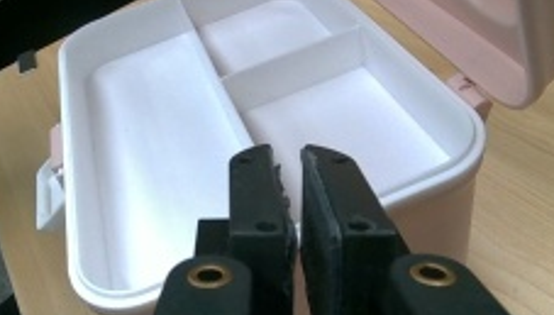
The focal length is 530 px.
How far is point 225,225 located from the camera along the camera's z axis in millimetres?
89

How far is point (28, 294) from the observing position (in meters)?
0.348

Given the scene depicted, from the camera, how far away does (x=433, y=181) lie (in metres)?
0.201

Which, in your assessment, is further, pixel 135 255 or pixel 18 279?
pixel 18 279

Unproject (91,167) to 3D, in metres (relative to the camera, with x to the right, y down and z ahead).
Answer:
(-0.099, 0.005, 0.276)

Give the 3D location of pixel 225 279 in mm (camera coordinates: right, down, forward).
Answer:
(-7, 16, 68)

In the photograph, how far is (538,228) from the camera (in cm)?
31.0

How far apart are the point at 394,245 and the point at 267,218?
0.019 m

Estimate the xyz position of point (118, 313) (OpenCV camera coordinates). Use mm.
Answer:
(-57, 56, 187)

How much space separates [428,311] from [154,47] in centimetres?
32.5

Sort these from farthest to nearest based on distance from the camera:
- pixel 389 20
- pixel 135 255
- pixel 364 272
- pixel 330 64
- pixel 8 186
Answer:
1. pixel 389 20
2. pixel 8 186
3. pixel 330 64
4. pixel 135 255
5. pixel 364 272

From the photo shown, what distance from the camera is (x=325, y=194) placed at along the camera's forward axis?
87 millimetres

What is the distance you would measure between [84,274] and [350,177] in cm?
14.2

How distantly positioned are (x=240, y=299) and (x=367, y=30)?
0.785 ft

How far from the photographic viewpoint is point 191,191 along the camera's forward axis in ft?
0.860

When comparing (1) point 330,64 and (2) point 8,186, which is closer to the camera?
(1) point 330,64

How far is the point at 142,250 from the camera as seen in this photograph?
24.1 cm

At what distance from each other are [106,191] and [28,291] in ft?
0.440

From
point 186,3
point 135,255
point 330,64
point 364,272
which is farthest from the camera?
point 186,3

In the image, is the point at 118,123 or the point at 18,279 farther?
the point at 18,279

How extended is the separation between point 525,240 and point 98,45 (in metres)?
0.288

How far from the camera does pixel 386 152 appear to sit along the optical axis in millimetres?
253

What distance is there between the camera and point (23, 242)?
1.263 ft
